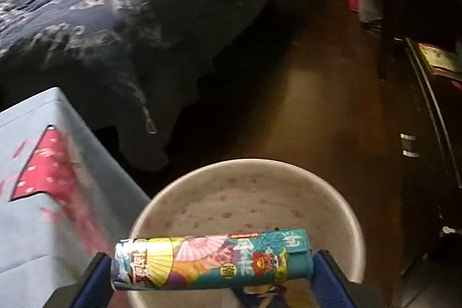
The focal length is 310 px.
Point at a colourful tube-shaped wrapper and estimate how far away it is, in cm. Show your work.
Position in the image: (278, 256)
Edges: (210, 235), (213, 288)
Size in pixels = √((213 − 210)² + (288 − 235)²) = 53 px
Physical size ≈ 2.1 cm
Depth = focal length × physical size ÷ size in pixels = 310 × 2.1 ÷ 53 = 12.3 cm
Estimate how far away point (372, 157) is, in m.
0.885
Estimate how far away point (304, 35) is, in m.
1.642
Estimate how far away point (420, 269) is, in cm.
43.4
